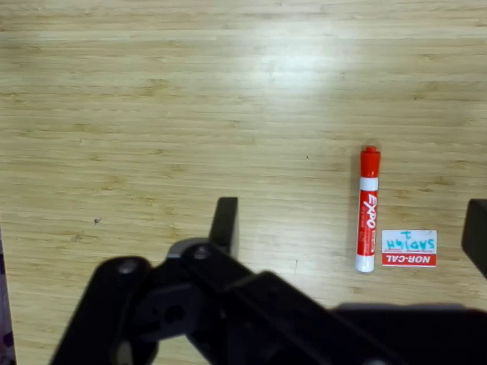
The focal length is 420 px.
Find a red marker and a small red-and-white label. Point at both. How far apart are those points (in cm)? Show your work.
Red marker: at (367, 222), depth ≈ 38.9 cm
Small red-and-white label: at (409, 248), depth ≈ 40.7 cm
Gap across the image ≈ 5.4 cm
Depth gap = 40.7 − 38.9 = 1.8 cm
Distance = √(gap across the image² + depth gap²) = √(5.4² + 1.8²) = 5.7 cm
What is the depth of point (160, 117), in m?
0.424
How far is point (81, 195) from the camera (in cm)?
45.8
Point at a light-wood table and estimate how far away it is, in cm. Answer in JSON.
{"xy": [139, 98], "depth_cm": 42.4}
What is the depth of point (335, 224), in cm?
41.4
